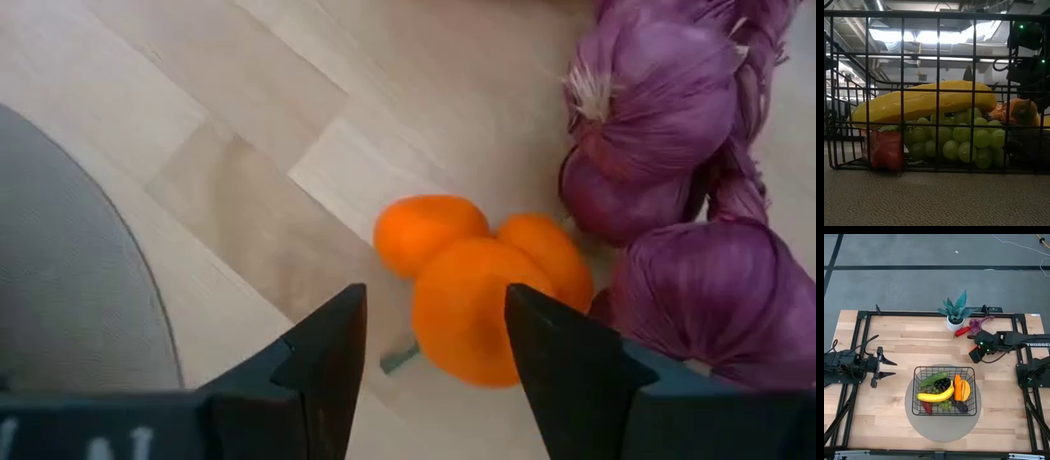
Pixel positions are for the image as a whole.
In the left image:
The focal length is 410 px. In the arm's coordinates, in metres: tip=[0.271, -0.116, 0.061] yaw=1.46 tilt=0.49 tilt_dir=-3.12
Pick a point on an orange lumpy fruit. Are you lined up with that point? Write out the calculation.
Orange lumpy fruit: at (482, 288)
Going straight down, the gripper lands at: (446, 296)
Offset right in the picture ~ 0.011 m
Offset up in the picture ~ 0.002 m
Picture right, in the arm's axes = (cos(yaw), sin(yaw)) = (cos(1.46), sin(1.46)) = (0.111, 0.994)
Picture up, in the arm's axes = (-sin(yaw), cos(yaw)) = (-0.994, 0.111)
Move = offset right * picture right + offset up * picture up = 0.011 * (0.111, 0.994) + 0.002 * (-0.994, 0.111) = (-0.001, 0.011) m
Goal = tip + move = (0.271, -0.116) + (-0.001, 0.011) = (0.270, -0.105) m
Length of the move = sqrt((-0.001)**2 + 0.011**2) = 0.011 m
Lined up (within 0.02 m)? 0.011 < 0.02, so yes
